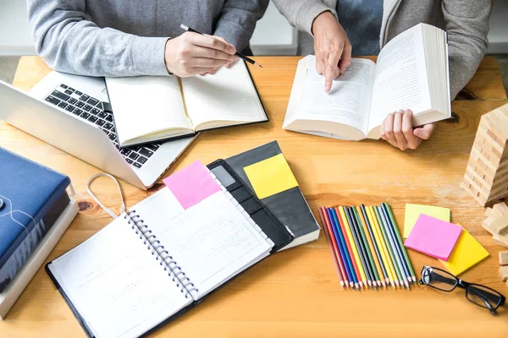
Please compute the straight-line distance between the eyeglasses near (470, 288) and the open book near (374, 88). Answer in m. Tell me briefly.
Answer:
0.47 meters or so.
In this picture, how far from the camera is the laptop keyboard near (100, 120) in m? Tell me briefly.
Answer:
Looks like 1.65 meters.
Can you tell if the open book near (374, 88) is closer to the camera than the eyeglasses near (470, 288)? Write 1 for yes and 0 for no.
Answer:
0
Work out how far the black notebook cover near (281, 200) is from the camera's viewpoint. Answer in m. Tell me briefly.
Answer:
Maybe 1.51 meters.
what is distance between the yellow pencil near (382, 248) and the laptop keyboard near (100, 120)
Answer in m. Tell me briefly.
Answer:
Straight line: 0.63 meters.
How far apart, point to point, are the spot at (266, 155) and the book page near (205, 237) in m? Tell me briefly.
Answer:
Estimated: 0.22 meters.
Please determine how far apart the black notebook cover near (281, 200) and the spot at (502, 286) are. Answer in m. Tell me briefly.
Answer:
Roughly 0.42 meters.
the depth at the book page near (205, 237) in m? Answer in a sentence.
Answer:
I'd say 1.46 meters.
